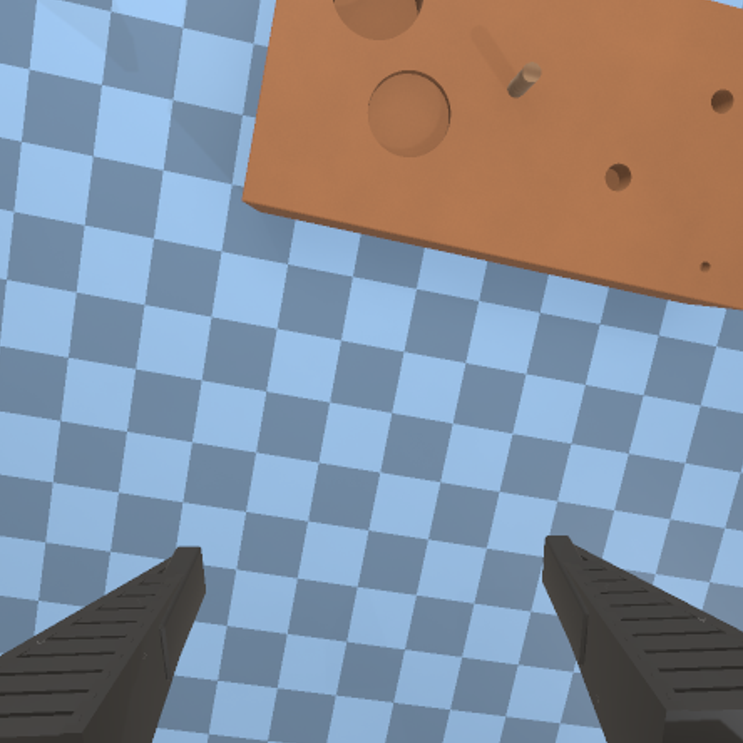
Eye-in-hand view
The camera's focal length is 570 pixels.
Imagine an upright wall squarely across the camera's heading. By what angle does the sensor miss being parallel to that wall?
79°

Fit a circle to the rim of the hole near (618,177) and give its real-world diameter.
1.1 cm

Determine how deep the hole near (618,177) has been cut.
1.0 cm

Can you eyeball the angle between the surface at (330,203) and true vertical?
90°

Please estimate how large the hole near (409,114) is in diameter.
3.2 cm

